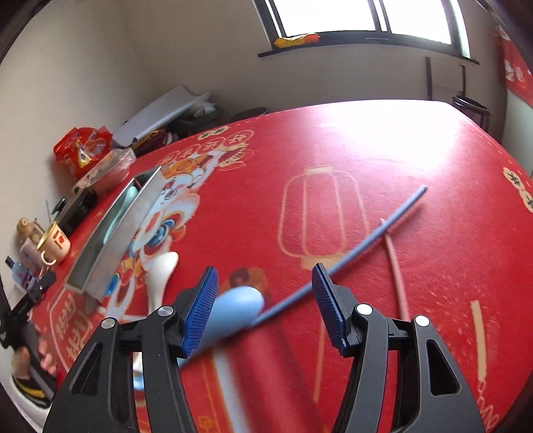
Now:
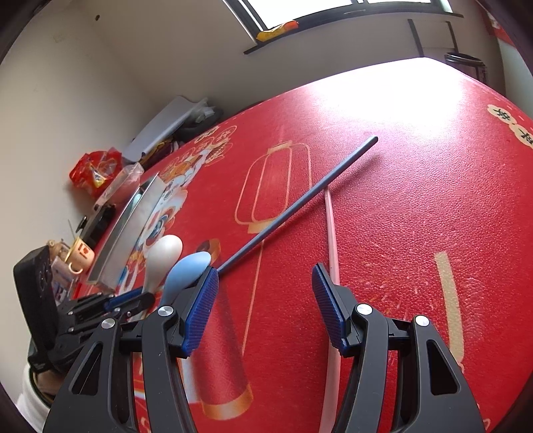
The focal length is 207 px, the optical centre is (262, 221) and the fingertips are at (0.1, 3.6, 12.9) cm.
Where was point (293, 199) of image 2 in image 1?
[351, 237]
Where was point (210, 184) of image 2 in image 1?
[232, 194]
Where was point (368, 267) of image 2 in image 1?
[428, 313]
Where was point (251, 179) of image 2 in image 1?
[291, 201]
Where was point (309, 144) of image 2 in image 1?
[353, 176]
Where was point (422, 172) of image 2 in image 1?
[460, 227]
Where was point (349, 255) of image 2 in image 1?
[413, 302]
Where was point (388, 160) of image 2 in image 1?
[433, 211]
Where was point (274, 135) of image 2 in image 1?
[308, 153]
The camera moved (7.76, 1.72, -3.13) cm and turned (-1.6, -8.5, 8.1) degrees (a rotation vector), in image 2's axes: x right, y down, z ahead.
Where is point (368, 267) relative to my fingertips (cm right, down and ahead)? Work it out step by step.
Match in image 1: (428, 313)
Lens distortion: too large to triangulate
Depth by eye ~ 11.7 cm
Right of the camera ~ 6.7 cm
Down from the camera ~ 2.9 cm
From the fingertips = (right, down, depth) - fingertips = (6.7, 2.9, 11.7) - (0.1, 3.6, 12.9) = (6.6, -0.7, -1.2) cm
Is that point where the fingertips would close? no
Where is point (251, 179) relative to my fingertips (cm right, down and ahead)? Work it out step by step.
Match in image 1: (291, 201)
Lens distortion: small
Corrected for the turn = (291, 201) rotated by (1.6, 8.5, -8.1) degrees = (320, 188)
Shift in x = 320 - 251 = 69 px
Pixels from centre = 320 - 262 = 58 px
Depth = (focal length * move right - pixels from centre * move ahead) / shift = (207 * 7.76 - 58 * (-3.13)) / 69 = (1606.32 - (-181.54)) / 69 = 1787.86 / 69 = 25.9 cm
Right of the camera = (x - centre x) * depth / focal length = (251 - 262) * 25.9 / 207 = -1.4 cm
Down from the camera = (y - centre y) * depth / focal length = (179 - 221) * 25.9 / 207 = -5.3 cm
From the fingertips = (right, down, depth) - fingertips = (-1.4, -5.3, 25.9) - (0.1, 3.6, 12.9) = (-1.5, -8.9, 13.0) cm
Is that point where the fingertips would close? no
